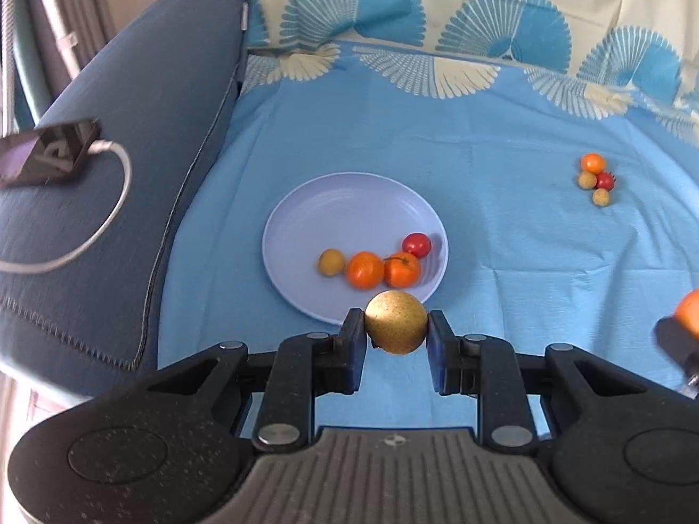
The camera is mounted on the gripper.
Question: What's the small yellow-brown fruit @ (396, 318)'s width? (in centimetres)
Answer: about 2.1 centimetres

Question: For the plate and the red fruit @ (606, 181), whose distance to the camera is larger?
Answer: the red fruit

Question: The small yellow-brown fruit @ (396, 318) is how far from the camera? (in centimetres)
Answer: about 12.9 centimetres

